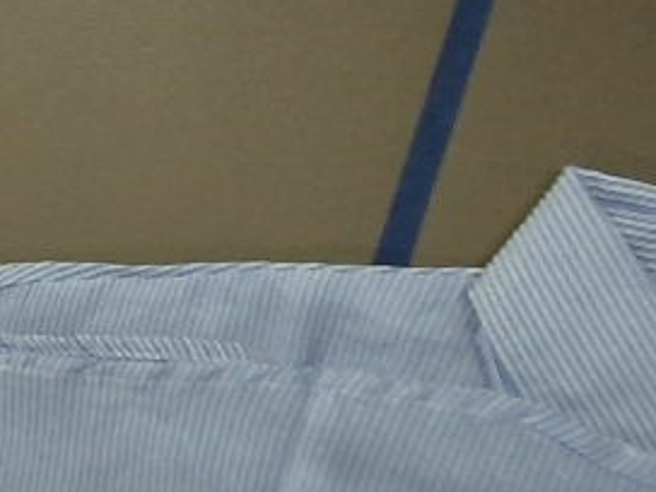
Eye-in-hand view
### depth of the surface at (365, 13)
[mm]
Measured from the camera, the surface at (365, 13) is 318 millimeters away.

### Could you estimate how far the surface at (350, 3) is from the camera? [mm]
The distance between the lens and the surface at (350, 3) is 319 millimeters.

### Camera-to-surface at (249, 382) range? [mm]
The surface at (249, 382) appears at a camera distance of 318 millimeters.

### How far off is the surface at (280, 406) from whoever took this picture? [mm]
The range from the camera to the surface at (280, 406) is 316 millimeters.

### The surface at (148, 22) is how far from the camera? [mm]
The camera sees the surface at (148, 22) at a depth of 330 millimeters.

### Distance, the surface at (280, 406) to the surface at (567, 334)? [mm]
Measured in 3D, the distance from the surface at (280, 406) to the surface at (567, 334) is 80 millimeters.

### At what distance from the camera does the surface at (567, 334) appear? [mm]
The surface at (567, 334) has a depth from the camera of 301 millimeters.

